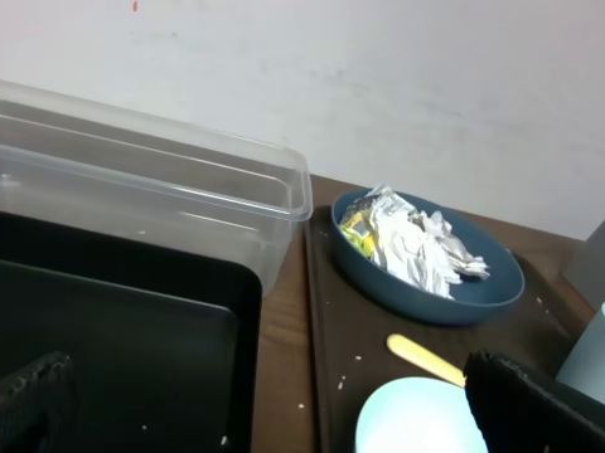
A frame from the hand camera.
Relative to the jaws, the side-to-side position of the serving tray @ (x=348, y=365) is 6.2 centimetres right.
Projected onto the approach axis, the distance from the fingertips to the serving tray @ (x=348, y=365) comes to 16.8 centimetres.
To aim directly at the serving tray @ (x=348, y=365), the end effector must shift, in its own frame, down.
